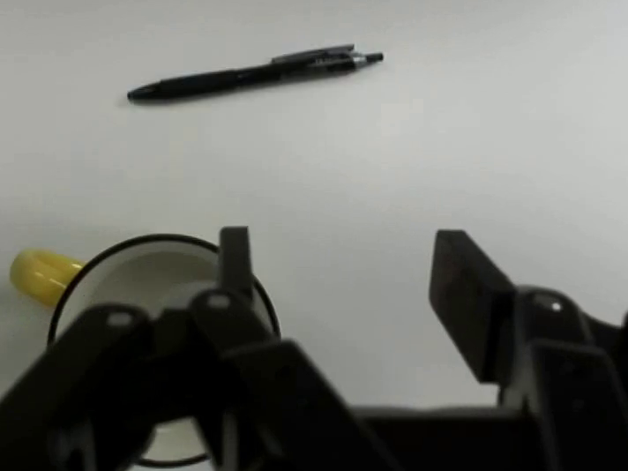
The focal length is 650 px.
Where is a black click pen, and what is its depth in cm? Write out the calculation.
Position in the image: (243, 80)
Edges: (127, 95), (381, 53)
Apparent size = √((381 − 127)² + (95 − 53)²) = 257 px
Real size ≈ 14.0 cm
Depth = focal length × real size / apparent size = 650 × 14.0 / 257 = 35.4 cm
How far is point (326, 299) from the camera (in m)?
0.353
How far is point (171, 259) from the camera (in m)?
0.267
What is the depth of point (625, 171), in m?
0.360
